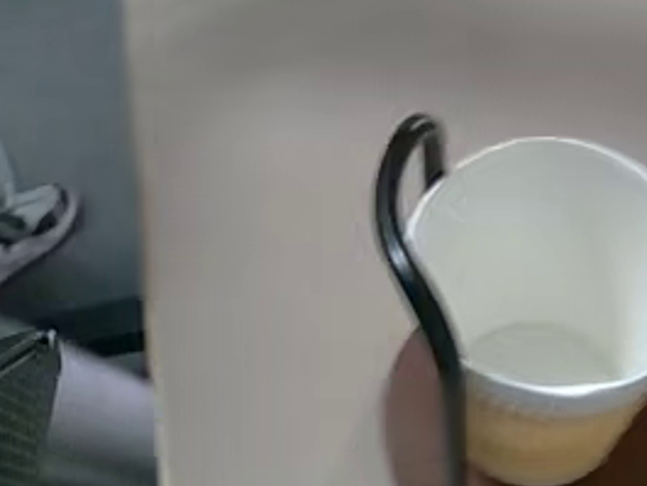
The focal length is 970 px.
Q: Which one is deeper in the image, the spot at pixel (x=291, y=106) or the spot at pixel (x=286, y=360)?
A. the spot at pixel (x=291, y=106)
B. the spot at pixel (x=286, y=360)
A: A
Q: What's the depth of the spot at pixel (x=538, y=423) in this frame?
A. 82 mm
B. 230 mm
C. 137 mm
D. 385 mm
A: B
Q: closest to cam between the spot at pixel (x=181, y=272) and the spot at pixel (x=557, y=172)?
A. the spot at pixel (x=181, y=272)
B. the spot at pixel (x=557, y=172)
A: B
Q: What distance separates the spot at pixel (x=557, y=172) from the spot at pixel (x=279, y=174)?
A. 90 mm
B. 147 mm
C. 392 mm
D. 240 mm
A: B
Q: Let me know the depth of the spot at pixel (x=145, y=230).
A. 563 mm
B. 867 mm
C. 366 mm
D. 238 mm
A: C
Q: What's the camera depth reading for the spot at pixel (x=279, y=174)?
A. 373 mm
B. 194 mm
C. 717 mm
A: A
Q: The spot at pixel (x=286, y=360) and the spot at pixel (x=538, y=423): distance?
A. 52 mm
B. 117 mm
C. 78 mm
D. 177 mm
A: B
